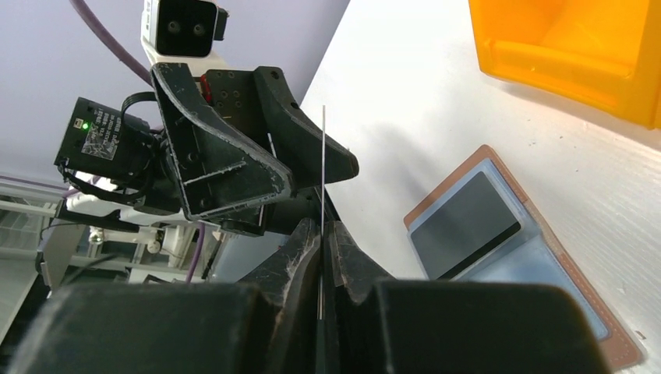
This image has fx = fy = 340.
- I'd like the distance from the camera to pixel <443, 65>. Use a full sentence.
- Relative to the camera, pixel <443, 65> sits at a depth of 33.3 cm.
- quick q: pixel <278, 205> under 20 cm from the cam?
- no
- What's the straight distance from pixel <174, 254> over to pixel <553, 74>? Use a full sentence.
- Measured in 3D, the distance from pixel <174, 254> to pixel <553, 74> is 138.9 cm.
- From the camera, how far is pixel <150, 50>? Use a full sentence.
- The camera is separated from pixel <150, 50> by 23.5 cm.
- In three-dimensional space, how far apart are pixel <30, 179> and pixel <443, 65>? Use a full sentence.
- A string stretched from pixel <30, 179> to pixel <443, 65> would measure 76.4 cm.
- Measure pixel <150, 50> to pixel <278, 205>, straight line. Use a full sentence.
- The distance of pixel <150, 50> from pixel <278, 205> is about 25.7 cm.
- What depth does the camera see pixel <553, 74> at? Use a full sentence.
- From where the picture was taken, pixel <553, 74> is about 19.7 cm away.
